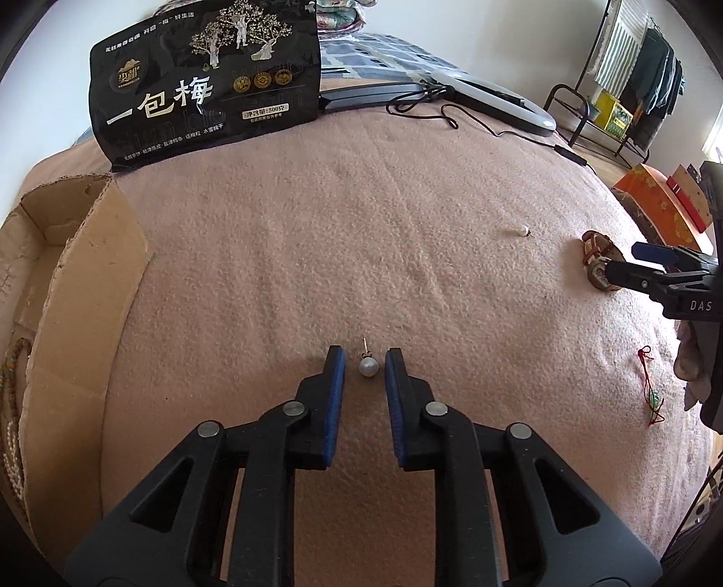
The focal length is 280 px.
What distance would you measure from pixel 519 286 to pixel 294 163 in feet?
0.62

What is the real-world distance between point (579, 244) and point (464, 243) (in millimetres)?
139

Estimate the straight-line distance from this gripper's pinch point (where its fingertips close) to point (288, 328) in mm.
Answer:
38

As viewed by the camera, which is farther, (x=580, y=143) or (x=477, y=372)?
(x=580, y=143)

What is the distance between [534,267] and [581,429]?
11.7 centimetres

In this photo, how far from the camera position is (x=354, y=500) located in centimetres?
9.0

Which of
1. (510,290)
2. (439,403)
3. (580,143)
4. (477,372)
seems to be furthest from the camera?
(580,143)

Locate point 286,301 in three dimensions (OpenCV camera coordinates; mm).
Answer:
(-39, 9, 138)

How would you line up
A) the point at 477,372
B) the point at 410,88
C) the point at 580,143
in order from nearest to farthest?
the point at 477,372 → the point at 410,88 → the point at 580,143

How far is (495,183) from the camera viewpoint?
0.23 m

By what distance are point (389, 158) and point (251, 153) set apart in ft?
0.39

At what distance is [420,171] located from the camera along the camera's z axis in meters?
0.22

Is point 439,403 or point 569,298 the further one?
point 569,298

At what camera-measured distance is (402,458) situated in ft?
0.22

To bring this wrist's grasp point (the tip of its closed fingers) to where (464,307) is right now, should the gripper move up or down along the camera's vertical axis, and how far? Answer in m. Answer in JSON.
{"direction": "up", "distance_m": 0.022}

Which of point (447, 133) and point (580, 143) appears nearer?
point (447, 133)

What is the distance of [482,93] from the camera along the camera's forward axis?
0.32 meters

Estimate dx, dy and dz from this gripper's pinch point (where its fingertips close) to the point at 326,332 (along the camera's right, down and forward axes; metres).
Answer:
(-0.017, -0.012, 0.001)

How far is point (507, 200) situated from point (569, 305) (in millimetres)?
106

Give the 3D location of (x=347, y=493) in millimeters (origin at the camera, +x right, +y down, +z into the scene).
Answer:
(-6, 87, 92)

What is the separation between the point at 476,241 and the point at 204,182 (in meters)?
0.21

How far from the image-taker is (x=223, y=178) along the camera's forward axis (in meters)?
0.19

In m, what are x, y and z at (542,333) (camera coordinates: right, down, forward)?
(0.111, 0.030, 0.144)

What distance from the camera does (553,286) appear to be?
0.17m

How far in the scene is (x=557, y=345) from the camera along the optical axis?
140mm

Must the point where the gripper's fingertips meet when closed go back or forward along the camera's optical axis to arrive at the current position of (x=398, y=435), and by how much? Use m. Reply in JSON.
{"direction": "back", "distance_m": 0.056}

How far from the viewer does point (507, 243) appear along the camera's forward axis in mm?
182
